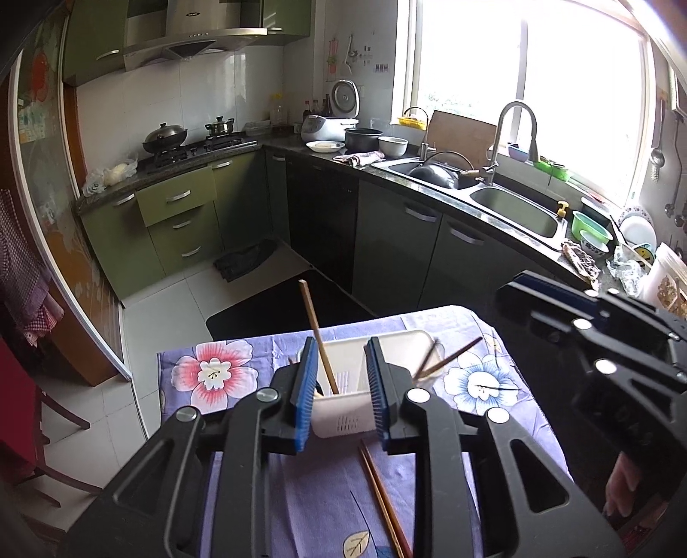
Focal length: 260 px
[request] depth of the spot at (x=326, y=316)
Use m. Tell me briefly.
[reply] Approximately 1.43 metres.
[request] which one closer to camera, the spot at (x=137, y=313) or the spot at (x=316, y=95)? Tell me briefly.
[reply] The spot at (x=137, y=313) is nearer.
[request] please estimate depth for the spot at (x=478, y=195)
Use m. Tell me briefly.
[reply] The spot at (x=478, y=195) sits about 0.92 metres away.
